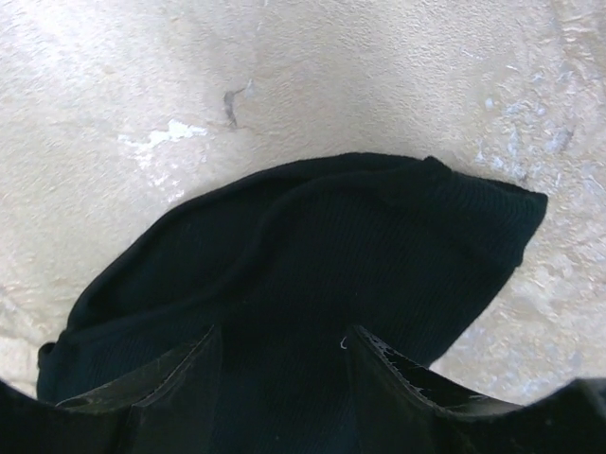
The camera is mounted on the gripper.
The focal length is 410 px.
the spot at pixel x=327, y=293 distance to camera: 154 mm
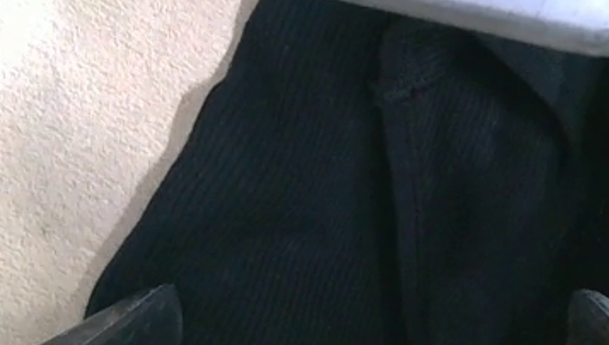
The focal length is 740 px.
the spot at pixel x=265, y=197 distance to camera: 164 mm
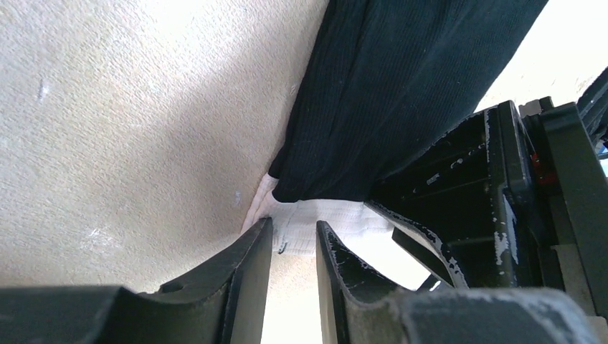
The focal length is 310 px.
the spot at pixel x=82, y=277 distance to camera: 118 mm
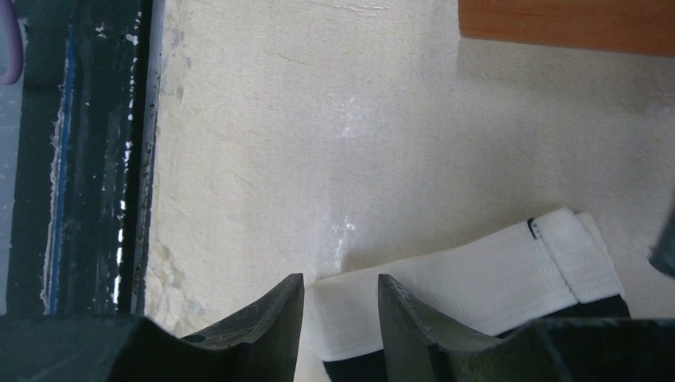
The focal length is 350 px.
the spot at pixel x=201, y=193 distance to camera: 211 mm
